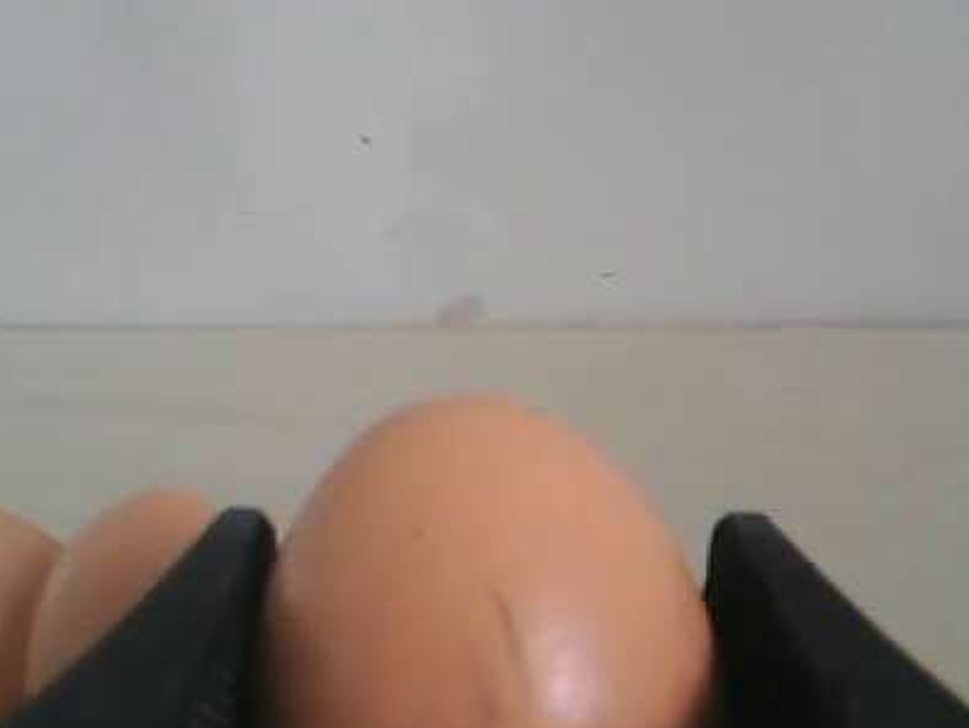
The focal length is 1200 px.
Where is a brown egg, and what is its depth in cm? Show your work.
Position in the image: (490, 700)
Opposite edges: (261, 654), (712, 654)
Span in pixels = 712 - 261 = 451 px
Actual span ≈ 3.4 cm
Distance from the camera = focal length × actual span / span in pixels = 1200 × 3.4 / 451 = 9.0 cm
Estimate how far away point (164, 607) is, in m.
0.094
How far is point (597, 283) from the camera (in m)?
0.351
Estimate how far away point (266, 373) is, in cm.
40.2
